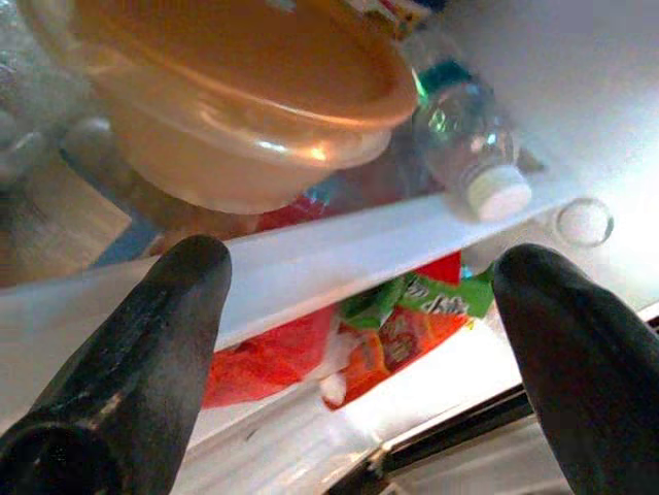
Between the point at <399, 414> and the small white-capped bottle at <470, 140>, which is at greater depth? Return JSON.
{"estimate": "point at <399, 414>"}

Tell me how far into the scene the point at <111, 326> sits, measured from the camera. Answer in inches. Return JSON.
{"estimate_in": 2.5}

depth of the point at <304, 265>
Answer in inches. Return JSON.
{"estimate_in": 5.7}

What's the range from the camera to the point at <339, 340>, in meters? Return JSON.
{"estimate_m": 0.334}

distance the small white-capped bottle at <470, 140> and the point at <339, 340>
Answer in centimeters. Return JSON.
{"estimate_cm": 18.6}

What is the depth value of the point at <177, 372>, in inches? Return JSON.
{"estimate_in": 2.7}

